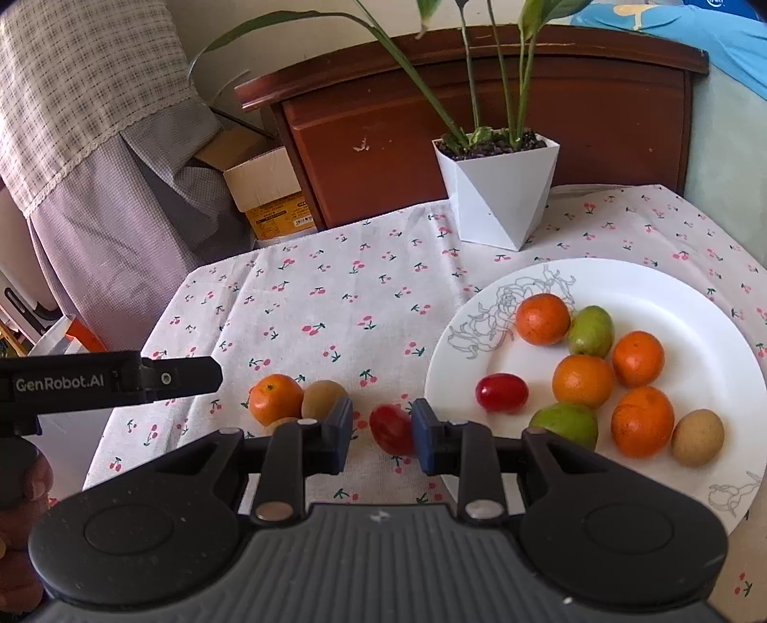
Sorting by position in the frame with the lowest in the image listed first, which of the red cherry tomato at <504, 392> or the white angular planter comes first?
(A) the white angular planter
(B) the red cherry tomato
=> (B)
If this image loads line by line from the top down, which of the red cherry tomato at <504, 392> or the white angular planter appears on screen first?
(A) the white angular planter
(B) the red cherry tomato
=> (A)
